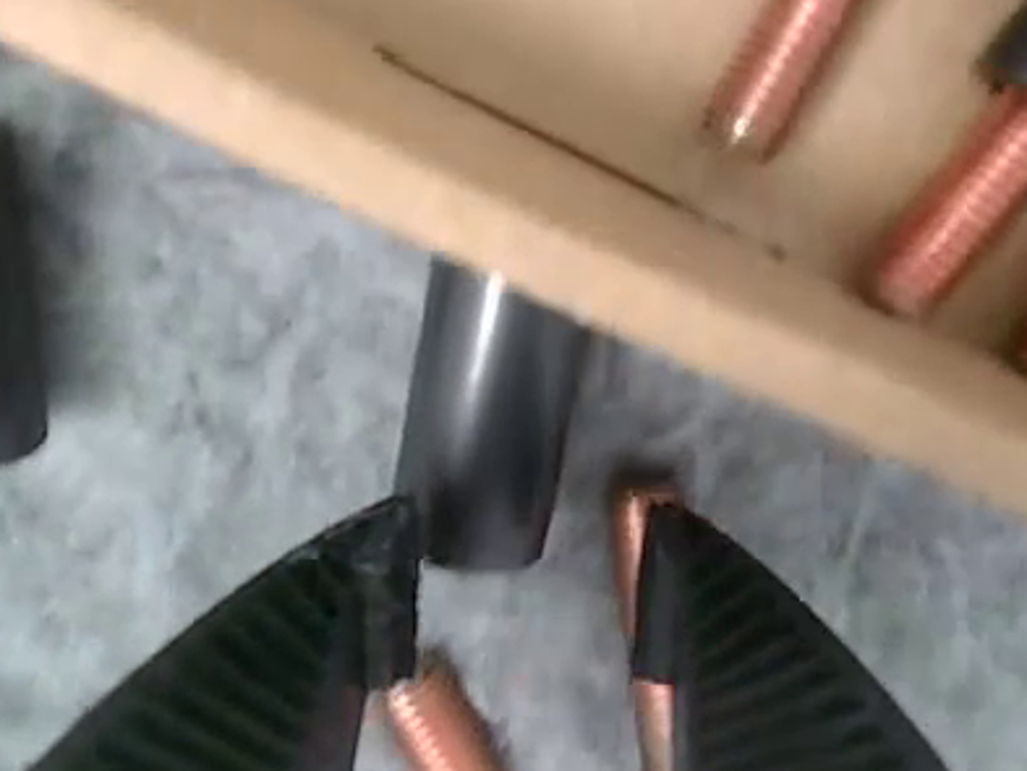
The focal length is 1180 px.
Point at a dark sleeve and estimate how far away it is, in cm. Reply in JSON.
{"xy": [495, 416], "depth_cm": 13.0}
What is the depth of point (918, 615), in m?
0.156
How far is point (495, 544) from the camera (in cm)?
13.5
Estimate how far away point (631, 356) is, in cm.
14.5
